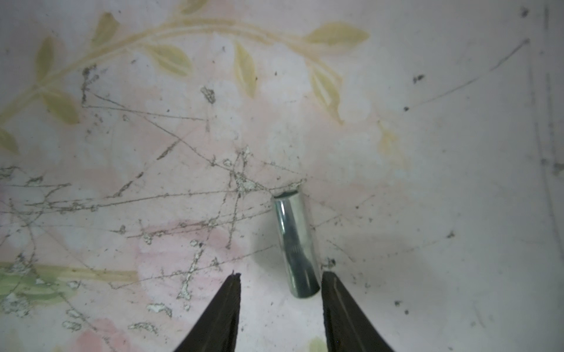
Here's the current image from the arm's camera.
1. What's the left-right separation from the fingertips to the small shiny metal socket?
right by 0.007 metres
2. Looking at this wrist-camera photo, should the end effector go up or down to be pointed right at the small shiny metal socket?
up
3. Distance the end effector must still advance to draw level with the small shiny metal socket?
0.013 metres
